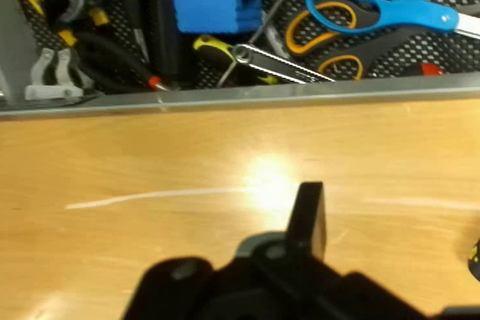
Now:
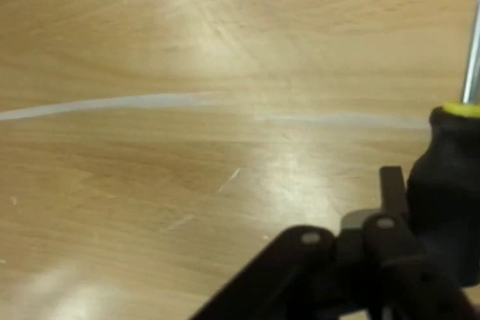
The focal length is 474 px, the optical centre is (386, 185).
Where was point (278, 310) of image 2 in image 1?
on the gripper
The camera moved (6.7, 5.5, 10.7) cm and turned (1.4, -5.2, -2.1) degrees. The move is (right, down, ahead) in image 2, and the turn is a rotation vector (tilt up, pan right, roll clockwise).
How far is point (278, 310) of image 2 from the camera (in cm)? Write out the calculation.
Match in image 1: it moves with the camera, so can't triangulate
Estimated depth: about 9.6 cm
